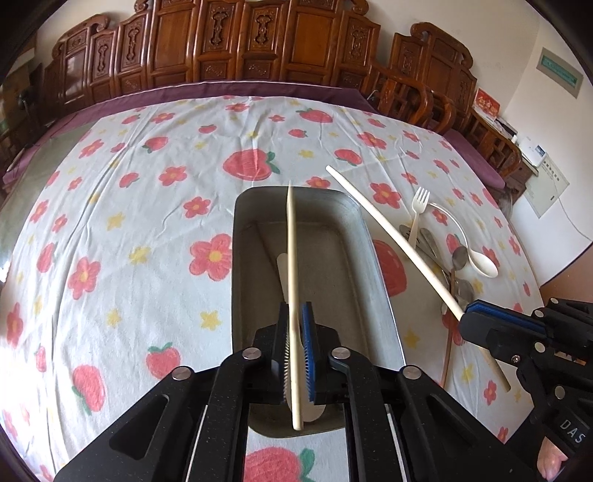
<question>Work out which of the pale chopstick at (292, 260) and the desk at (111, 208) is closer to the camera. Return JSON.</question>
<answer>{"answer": "pale chopstick"}</answer>
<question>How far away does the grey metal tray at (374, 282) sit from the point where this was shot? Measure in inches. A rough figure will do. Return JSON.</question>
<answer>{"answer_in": 7}</answer>
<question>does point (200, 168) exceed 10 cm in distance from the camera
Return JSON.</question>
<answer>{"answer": true}</answer>
